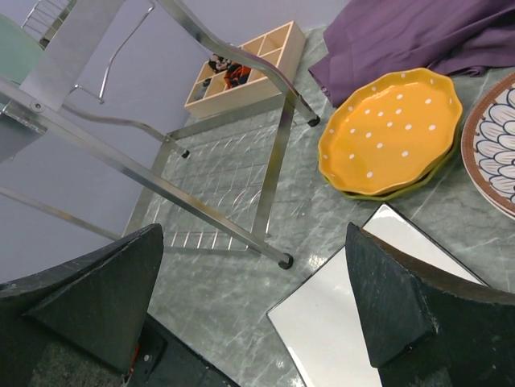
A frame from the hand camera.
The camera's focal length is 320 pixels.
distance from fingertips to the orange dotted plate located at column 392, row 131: 0.347 metres
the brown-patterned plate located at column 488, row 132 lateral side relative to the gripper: right
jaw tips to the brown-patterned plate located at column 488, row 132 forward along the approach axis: 0.190 metres
